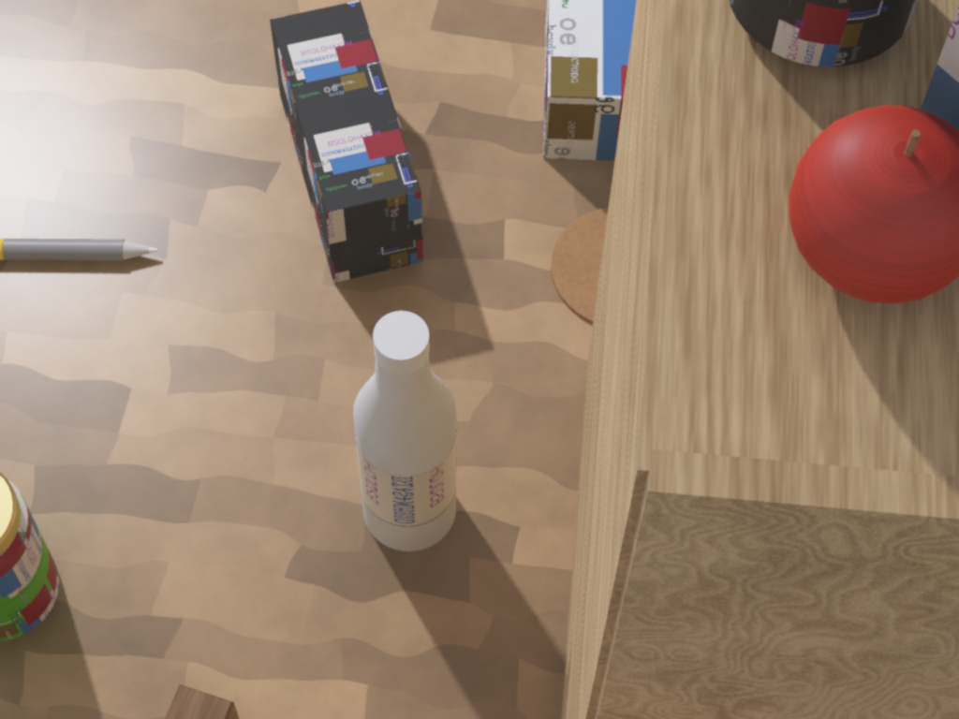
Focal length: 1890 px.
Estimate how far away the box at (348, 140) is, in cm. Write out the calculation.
True size ≈ 18.5 cm
Edge pixels: (312, 11), (386, 270)
Apparent size = √((386 - 312)² + (270 - 11)²) = 269 px
Depth = focal length · true size / apparent size = 1890 · 18.5 / 269 = 130.0 cm
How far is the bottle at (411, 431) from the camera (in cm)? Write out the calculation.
True size ≈ 5.8 cm
Edge pixels: (355, 431), (455, 431)
Apparent size = 455 - 355 = 100 px
Depth = focal length · true size / apparent size = 1890 · 5.8 / 100 = 109.6 cm
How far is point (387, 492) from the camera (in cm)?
112.8
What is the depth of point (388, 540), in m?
1.195
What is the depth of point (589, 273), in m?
1.297
